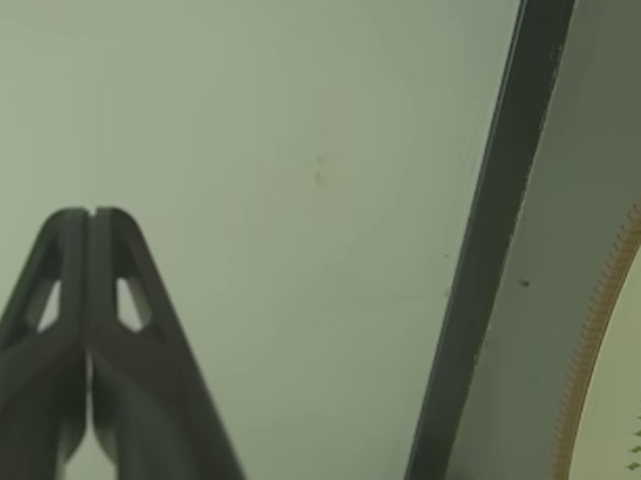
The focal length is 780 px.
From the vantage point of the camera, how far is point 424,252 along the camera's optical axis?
835 millimetres

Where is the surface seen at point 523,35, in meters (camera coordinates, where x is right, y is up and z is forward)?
(0.171, 0.179, 0.734)

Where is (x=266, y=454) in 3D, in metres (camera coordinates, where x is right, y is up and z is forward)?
(-0.063, -0.246, 0.918)

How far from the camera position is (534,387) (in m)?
0.849

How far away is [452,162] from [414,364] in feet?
0.817

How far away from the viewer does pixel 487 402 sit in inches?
36.36

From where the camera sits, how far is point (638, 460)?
581 millimetres

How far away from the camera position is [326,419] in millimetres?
922

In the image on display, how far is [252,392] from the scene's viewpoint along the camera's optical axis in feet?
2.831

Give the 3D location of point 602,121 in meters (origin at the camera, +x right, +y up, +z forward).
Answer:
(0.228, 0.100, 0.722)

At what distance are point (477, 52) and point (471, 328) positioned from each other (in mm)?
314

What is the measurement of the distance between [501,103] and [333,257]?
0.685 ft

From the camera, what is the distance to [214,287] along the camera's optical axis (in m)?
0.770

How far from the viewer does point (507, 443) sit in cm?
89.9

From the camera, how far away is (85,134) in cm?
63.7

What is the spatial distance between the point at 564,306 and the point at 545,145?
0.489 feet

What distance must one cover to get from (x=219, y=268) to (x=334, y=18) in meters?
0.256
